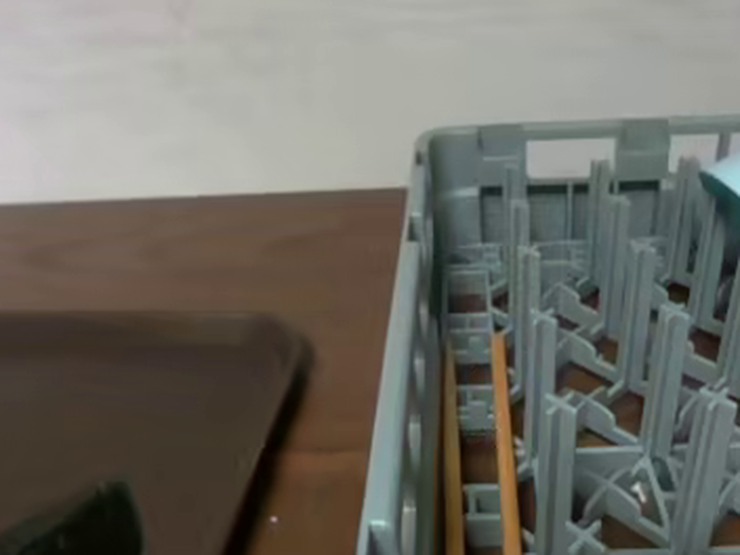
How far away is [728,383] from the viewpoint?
13.03 inches

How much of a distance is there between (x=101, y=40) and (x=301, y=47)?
162 mm

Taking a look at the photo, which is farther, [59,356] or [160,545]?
[59,356]

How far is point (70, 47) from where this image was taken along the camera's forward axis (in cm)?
59.2

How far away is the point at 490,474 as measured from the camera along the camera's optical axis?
0.311 m

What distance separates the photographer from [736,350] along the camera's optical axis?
321 mm

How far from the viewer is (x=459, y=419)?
33.2 centimetres

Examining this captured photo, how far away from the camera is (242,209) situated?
61.5 centimetres

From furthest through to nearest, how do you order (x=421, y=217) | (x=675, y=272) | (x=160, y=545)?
(x=675, y=272), (x=421, y=217), (x=160, y=545)

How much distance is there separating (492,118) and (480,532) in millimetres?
389

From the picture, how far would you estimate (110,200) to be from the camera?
66.2cm

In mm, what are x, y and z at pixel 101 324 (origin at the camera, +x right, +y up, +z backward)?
(-167, -30, -458)

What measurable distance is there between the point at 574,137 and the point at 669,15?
0.569 feet

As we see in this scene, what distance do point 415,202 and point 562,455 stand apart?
16.5cm

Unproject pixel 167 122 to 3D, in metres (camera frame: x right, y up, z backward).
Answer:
(-0.171, 0.133, -0.615)

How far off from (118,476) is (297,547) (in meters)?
0.105

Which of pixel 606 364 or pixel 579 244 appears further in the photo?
pixel 579 244

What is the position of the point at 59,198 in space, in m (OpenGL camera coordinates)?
(-0.280, 0.072, -0.665)

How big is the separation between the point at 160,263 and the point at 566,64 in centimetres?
35.8

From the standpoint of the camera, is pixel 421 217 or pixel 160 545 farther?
pixel 421 217

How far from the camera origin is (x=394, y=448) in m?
0.199

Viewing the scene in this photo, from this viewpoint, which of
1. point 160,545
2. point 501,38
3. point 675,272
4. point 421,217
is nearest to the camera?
point 160,545

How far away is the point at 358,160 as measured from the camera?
610mm
